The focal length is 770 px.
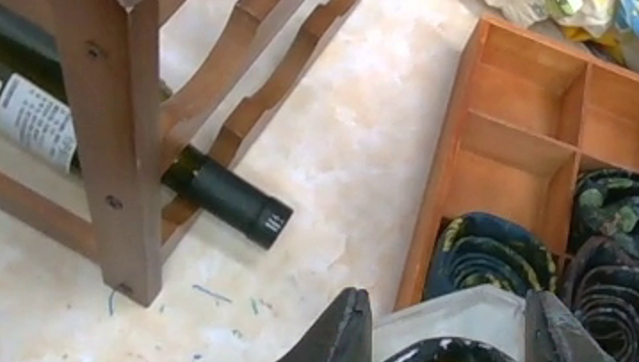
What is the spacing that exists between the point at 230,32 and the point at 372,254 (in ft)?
0.598

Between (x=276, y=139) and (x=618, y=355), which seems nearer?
(x=618, y=355)

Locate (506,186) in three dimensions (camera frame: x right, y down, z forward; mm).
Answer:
(135, 4, 542)

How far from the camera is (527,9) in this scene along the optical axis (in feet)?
1.944

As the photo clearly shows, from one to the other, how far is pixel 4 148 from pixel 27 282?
0.079 metres

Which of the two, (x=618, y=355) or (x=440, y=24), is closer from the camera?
(x=618, y=355)

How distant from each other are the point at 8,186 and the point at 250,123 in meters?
0.136

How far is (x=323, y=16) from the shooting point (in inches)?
21.00

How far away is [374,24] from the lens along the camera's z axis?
0.596m

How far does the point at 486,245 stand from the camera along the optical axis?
1.524 ft

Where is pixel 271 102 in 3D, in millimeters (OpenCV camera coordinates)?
(-29, -51, 518)

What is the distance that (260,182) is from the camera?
20.27 inches

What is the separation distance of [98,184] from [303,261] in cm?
17.3

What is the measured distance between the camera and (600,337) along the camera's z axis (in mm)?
469

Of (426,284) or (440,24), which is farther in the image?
(440,24)

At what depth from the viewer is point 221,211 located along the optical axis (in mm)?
461

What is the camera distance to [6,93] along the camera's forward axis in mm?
435

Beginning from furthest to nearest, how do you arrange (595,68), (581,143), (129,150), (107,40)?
(595,68), (581,143), (129,150), (107,40)

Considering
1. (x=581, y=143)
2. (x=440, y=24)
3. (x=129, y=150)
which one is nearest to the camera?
(x=129, y=150)

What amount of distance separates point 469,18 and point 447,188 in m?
0.162

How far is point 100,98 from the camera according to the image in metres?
0.286

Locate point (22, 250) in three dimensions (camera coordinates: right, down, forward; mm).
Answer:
(-166, 40, 469)

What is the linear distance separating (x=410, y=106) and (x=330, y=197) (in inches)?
3.93
